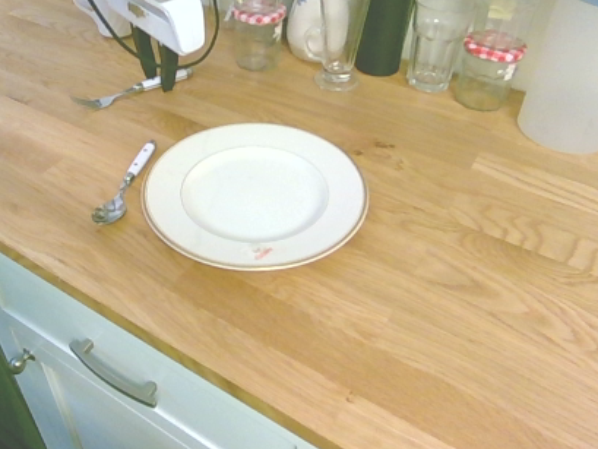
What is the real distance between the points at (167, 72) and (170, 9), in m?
0.131
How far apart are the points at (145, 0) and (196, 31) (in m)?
0.088
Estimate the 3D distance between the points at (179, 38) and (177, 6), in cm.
4.0
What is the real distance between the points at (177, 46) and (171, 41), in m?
0.014
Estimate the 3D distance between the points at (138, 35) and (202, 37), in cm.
14.0
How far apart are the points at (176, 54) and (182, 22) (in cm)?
9.4
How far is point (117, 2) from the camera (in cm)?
83.0
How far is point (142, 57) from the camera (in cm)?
86.8
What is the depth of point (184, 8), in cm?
71.6
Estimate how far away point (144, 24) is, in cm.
79.5
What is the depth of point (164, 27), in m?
0.752
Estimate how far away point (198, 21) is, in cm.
73.3
